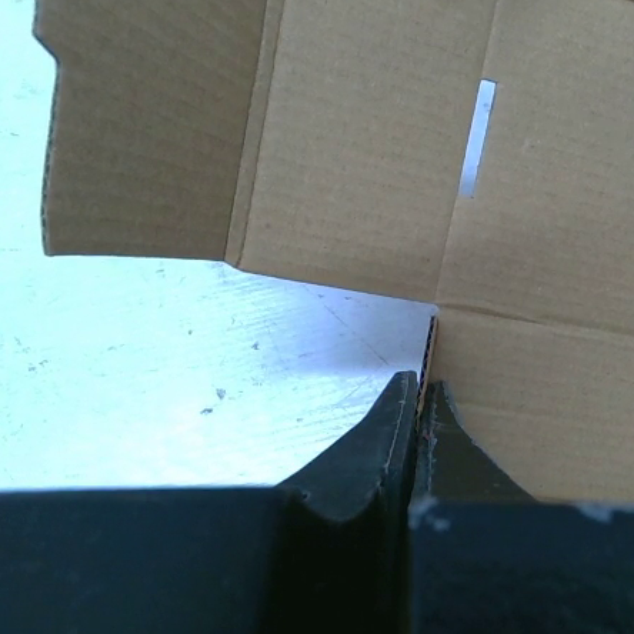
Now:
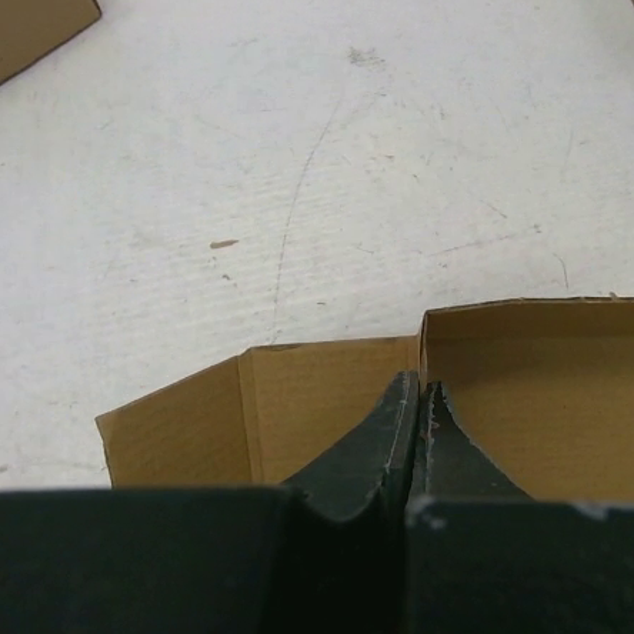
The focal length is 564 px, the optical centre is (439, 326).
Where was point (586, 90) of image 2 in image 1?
out of view
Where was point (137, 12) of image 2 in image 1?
out of view
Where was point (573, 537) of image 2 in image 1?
on the gripper
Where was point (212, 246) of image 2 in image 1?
hidden
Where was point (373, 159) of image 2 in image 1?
hidden
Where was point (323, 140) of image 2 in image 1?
hidden
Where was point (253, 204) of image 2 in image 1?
hidden
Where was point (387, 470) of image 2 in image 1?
on the gripper
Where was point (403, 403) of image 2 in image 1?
on the gripper
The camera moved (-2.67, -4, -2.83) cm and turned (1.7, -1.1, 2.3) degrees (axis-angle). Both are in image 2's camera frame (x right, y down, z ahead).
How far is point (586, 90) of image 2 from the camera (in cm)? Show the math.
Match in image 1: out of view, so can't triangulate
Depth by eye ~ 30.3 cm
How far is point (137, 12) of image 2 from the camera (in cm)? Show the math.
Match in image 1: out of view, so can't triangulate
Depth by eye ~ 30.5 cm
